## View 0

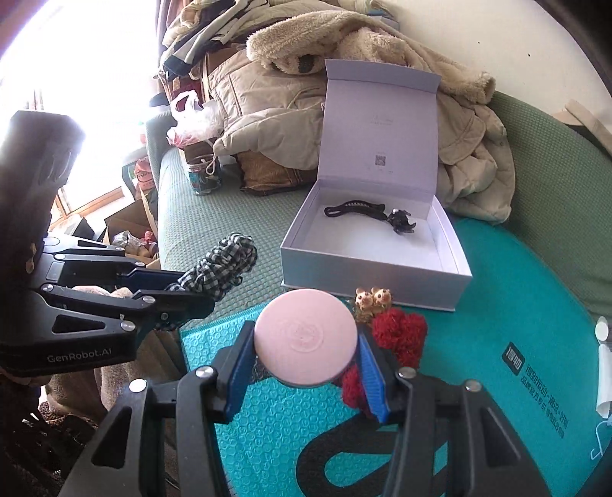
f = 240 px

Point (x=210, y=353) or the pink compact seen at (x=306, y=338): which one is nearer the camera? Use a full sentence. Between the pink compact seen at (x=306, y=338) and point (x=210, y=353), the nearer to the camera turns out to be the pink compact seen at (x=306, y=338).
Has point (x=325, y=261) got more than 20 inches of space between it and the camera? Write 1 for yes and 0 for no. 0
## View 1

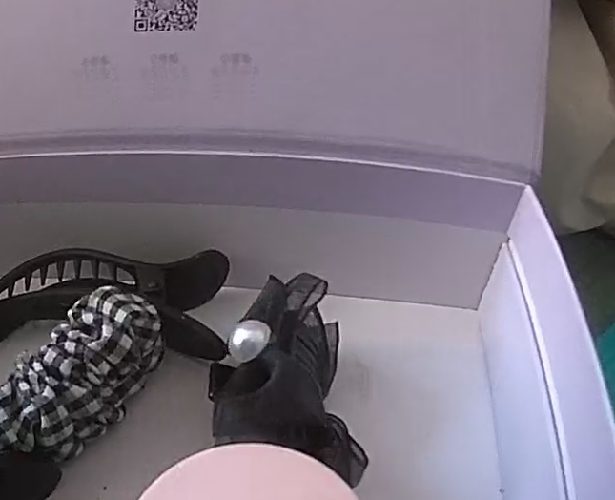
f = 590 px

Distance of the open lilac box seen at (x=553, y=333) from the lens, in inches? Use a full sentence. The open lilac box seen at (x=553, y=333) is at a depth of 5.5 inches.
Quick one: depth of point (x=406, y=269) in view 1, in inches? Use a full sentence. In camera coordinates, point (x=406, y=269) in view 1 has a depth of 7.6 inches.
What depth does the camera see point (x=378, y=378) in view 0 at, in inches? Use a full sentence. Seen from the camera, point (x=378, y=378) in view 0 lies at a depth of 3.0 inches.
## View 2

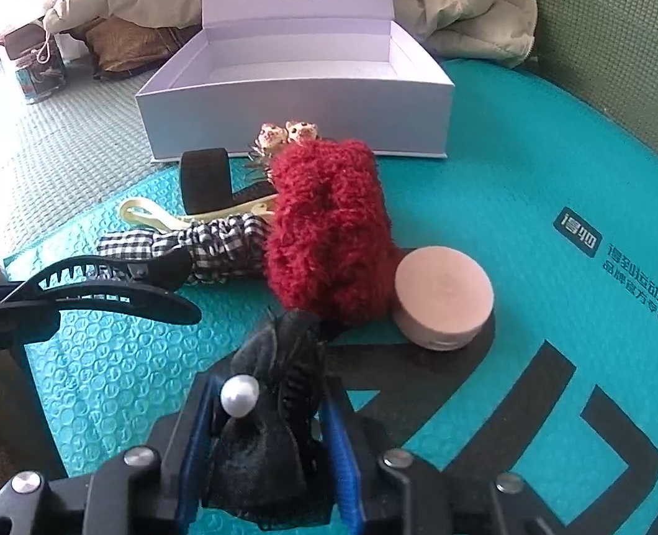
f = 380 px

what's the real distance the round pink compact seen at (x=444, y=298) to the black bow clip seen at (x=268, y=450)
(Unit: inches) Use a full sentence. From the round pink compact seen at (x=444, y=298) to the black bow clip seen at (x=268, y=450) it is 4.5 inches.
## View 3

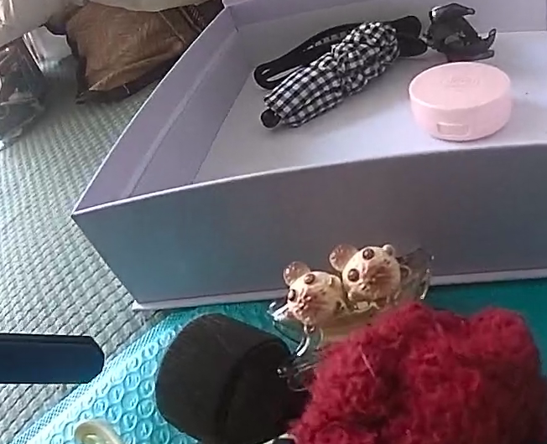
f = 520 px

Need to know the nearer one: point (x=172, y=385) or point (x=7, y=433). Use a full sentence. Of point (x=7, y=433) and point (x=172, y=385), the one nearer the lens is point (x=172, y=385).
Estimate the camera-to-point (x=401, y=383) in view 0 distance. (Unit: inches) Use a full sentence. Seen from the camera, point (x=401, y=383) in view 0 lies at a depth of 2.8 inches.
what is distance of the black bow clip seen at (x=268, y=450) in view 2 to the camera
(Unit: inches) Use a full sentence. Measured from the camera, the black bow clip seen at (x=268, y=450) in view 2 is 3.3 inches away.
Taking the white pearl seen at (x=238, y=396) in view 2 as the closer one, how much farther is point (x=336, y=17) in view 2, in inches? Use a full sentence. The depth gap between the white pearl seen at (x=238, y=396) in view 2 and the farther point (x=336, y=17) in view 2 is 11.2 inches.
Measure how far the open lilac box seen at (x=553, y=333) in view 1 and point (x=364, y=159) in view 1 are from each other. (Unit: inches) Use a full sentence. The straight-line distance between the open lilac box seen at (x=553, y=333) in view 1 and point (x=364, y=159) in view 1 is 2.8 inches.
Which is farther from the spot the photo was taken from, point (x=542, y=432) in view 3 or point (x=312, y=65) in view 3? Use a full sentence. Between point (x=542, y=432) in view 3 and point (x=312, y=65) in view 3, the one lying at greater depth is point (x=312, y=65) in view 3.
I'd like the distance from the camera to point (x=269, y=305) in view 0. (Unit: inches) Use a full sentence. Seen from the camera, point (x=269, y=305) in view 0 lies at a depth of 4.6 inches.
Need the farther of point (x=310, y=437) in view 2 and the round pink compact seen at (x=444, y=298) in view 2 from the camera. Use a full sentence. Given point (x=310, y=437) in view 2 and the round pink compact seen at (x=444, y=298) in view 2, the farther one from the lens is the round pink compact seen at (x=444, y=298) in view 2.
